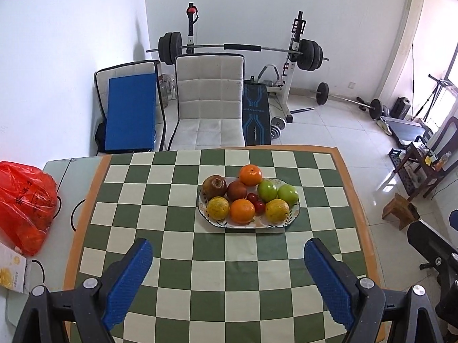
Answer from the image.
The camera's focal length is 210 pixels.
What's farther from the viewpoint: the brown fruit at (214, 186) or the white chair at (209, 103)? the white chair
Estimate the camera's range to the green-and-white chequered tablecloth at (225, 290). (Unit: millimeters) 440 mm
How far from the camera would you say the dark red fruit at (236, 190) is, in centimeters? 54.3 cm
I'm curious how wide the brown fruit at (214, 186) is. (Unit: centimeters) 6.6 cm
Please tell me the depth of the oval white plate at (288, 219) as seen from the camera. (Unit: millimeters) 534 mm
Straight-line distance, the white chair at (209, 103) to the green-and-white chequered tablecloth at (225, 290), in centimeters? 107.7 cm
